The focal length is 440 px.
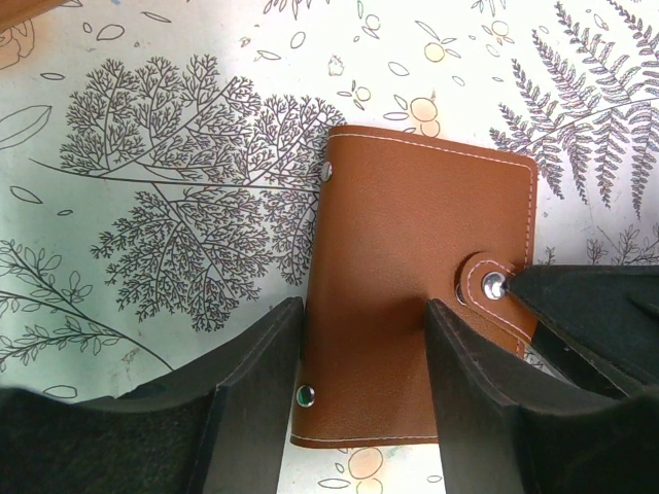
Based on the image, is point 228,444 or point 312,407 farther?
point 312,407

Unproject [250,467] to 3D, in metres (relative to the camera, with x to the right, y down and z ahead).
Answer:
(-0.015, 0.043, 0.088)

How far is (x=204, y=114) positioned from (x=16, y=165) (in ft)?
0.183

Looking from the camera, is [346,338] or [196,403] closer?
[196,403]

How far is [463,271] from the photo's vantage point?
15.0 centimetres

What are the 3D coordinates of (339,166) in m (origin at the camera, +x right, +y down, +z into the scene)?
(0.004, -0.027, 0.148)

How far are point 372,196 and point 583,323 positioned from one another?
0.078m

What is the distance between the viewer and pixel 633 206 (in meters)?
0.188

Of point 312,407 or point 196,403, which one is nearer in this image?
point 196,403

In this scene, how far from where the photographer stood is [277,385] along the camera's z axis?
4.35 inches

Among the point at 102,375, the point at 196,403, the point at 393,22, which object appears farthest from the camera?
the point at 393,22

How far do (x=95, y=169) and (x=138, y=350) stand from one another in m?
0.058

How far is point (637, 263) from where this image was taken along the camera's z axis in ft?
0.612

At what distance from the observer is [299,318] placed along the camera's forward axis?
141 mm

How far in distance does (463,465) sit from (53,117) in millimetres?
149

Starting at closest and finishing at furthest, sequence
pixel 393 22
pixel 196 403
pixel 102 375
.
1. pixel 196 403
2. pixel 102 375
3. pixel 393 22

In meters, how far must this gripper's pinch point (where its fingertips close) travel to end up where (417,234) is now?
0.031

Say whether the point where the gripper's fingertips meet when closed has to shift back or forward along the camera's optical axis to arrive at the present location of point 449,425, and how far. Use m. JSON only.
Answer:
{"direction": "back", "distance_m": 0.044}

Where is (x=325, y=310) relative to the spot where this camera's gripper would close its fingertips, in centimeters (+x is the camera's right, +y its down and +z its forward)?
(-1.3, 0.0, -0.3)

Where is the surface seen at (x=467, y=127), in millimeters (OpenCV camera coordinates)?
(55, -48, 172)

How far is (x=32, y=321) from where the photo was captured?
13.7cm

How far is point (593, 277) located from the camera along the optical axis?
0.135 metres

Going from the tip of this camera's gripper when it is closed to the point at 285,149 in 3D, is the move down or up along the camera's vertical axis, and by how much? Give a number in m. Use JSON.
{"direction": "up", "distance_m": 0.054}

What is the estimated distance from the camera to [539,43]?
18.2cm

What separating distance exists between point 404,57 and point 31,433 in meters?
0.166

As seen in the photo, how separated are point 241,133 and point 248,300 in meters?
0.056

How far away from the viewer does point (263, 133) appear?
15.5 centimetres
